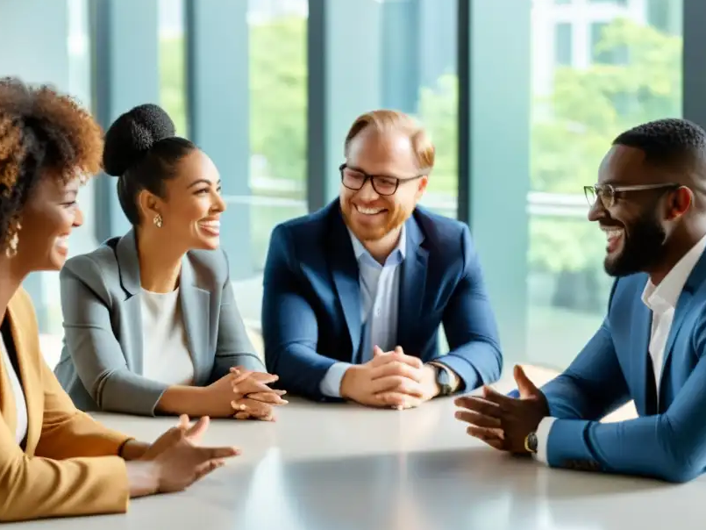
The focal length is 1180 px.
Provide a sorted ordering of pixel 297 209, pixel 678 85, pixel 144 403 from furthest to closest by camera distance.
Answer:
1. pixel 297 209
2. pixel 678 85
3. pixel 144 403

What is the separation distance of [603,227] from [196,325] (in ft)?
3.25

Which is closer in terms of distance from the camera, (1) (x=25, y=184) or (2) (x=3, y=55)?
(1) (x=25, y=184)

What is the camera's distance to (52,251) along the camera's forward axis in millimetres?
1779

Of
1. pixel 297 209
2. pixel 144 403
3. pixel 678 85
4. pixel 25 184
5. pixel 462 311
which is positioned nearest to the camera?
pixel 25 184

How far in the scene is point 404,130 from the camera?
282 cm

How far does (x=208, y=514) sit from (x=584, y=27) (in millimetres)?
4640

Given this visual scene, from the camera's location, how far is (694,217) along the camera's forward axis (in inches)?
79.6

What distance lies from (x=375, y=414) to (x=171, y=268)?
61 cm

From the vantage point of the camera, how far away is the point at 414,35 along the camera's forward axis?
6.46 meters

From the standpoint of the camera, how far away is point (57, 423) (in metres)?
1.96

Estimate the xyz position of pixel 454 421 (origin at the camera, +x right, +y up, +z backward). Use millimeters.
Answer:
(197, -303, -2288)

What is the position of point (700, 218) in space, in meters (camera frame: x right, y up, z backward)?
(0.59, 0.08, -2.03)

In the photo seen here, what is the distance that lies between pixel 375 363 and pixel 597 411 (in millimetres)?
459

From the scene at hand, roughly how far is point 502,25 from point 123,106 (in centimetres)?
432

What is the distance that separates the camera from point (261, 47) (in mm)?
7929

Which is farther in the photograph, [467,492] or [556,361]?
[556,361]

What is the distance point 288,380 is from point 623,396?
2.34 ft

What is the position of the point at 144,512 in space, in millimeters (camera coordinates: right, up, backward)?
(-292, -345, -1644)

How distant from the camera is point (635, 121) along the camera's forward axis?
5.63m

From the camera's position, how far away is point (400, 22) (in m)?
6.51

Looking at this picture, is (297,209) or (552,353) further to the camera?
(297,209)

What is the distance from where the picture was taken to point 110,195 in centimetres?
869
